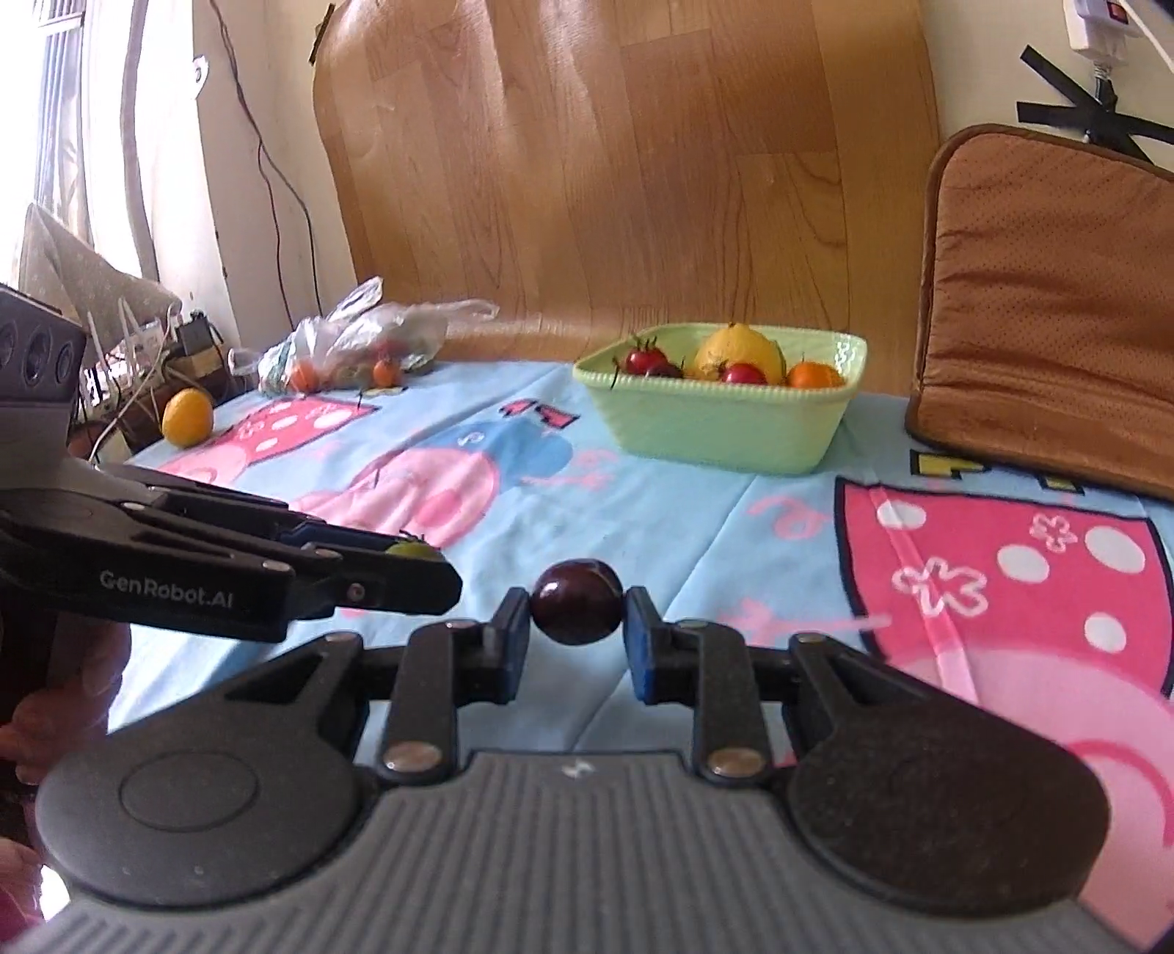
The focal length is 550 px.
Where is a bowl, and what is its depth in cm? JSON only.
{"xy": [719, 432], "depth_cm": 28.8}
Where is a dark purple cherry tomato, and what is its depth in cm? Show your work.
Pixel: (575, 602)
Edge pixels: (577, 559), (577, 646)
Span in pixels = 646 - 559 = 87 px
Real span ≈ 2.3 cm
Depth = focal length * real span / span in pixels = 550 * 2.3 / 87 = 14.5 cm
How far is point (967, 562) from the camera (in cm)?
19.1
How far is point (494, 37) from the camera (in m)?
0.443
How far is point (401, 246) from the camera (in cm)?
67.4
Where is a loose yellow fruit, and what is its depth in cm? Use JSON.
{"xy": [186, 417], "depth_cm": 48.2}
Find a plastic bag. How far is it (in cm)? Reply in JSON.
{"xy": [359, 340], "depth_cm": 55.1}
